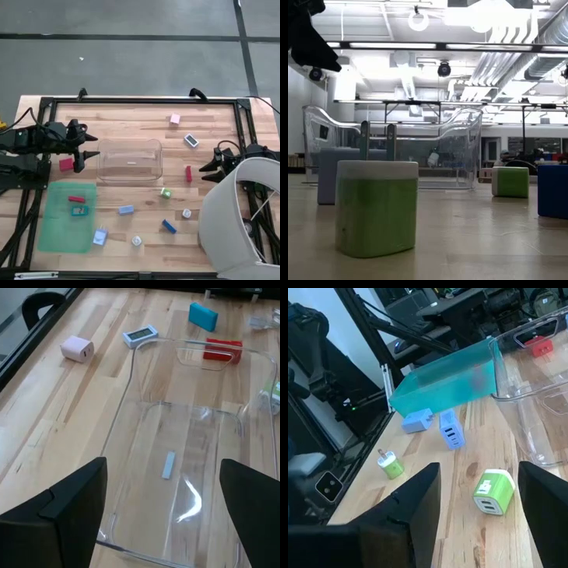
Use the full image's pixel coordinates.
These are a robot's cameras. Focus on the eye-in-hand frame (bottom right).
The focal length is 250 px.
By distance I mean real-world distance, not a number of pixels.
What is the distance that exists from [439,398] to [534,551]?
38.2 cm

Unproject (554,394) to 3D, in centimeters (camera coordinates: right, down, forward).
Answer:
(11.6, -3.1, 22.0)

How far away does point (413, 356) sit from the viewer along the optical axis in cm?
116.0

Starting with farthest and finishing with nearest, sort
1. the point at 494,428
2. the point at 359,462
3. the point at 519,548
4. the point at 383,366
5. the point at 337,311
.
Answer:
the point at 337,311 > the point at 383,366 > the point at 359,462 > the point at 494,428 > the point at 519,548

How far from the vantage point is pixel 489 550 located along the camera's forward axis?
0.239 m

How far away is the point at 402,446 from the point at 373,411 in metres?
0.418

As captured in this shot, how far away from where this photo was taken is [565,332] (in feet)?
1.769

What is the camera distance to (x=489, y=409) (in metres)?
0.466

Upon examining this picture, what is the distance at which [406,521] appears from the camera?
2.38 inches

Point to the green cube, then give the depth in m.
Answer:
[493, 492], 0.254 m

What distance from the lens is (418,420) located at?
0.525m

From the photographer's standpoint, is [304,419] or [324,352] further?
[304,419]

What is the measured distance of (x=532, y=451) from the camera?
0.884 ft

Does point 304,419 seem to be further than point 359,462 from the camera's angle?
Yes

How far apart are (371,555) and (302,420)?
2909 millimetres

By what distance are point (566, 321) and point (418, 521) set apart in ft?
1.971

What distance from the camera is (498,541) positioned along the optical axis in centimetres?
24.1

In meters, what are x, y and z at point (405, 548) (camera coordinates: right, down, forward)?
(-0.005, 0.027, 0.057)
